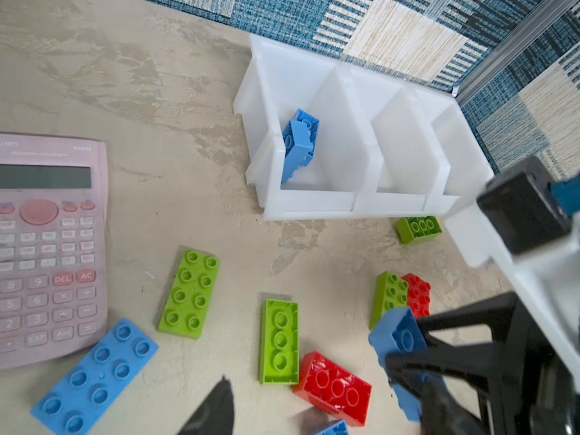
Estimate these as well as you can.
### Would a line sliding down from the top of the photo reach the pink calculator before the red lego at pixel x=331, y=387?
yes

### If I'm looking into the lens and want the pink calculator moved next to the red lego at pixel x=331, y=387, do I move it to my left or right?
left

### From the camera's viewpoint, should the blue lego at pixel x=72, y=407 be moved left or right to close the sideways gap to the red lego at pixel x=331, y=387?
right

